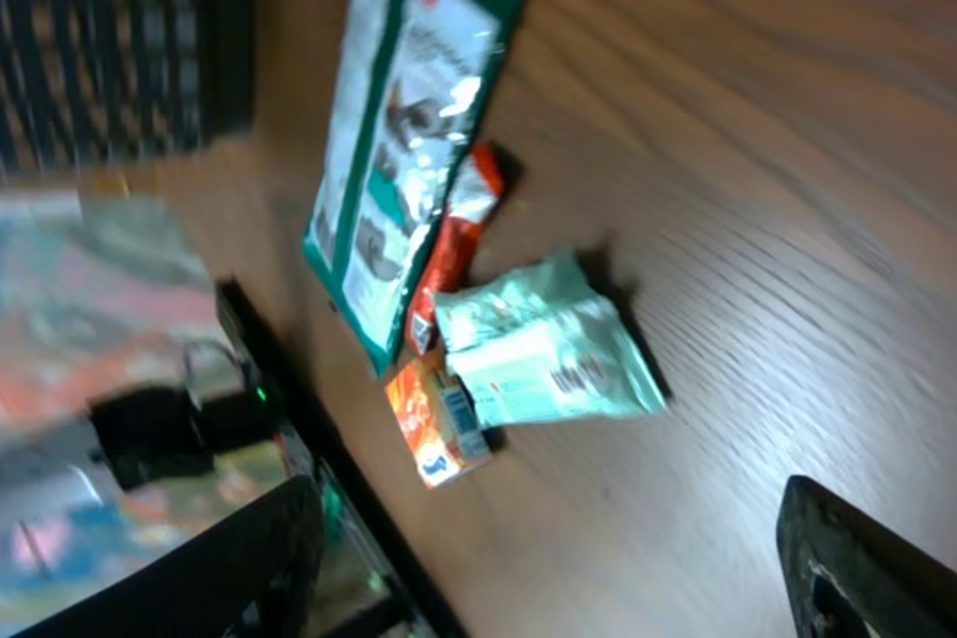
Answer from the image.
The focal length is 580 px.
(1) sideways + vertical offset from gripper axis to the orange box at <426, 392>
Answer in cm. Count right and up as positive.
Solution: [-7.1, -11.1]
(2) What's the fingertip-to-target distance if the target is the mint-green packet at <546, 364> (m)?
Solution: 0.160
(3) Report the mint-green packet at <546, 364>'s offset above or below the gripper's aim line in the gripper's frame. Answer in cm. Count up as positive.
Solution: -5.3
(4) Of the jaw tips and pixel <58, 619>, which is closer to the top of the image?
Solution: the jaw tips
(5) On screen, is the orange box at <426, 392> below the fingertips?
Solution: no
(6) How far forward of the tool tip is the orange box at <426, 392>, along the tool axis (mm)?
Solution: 219
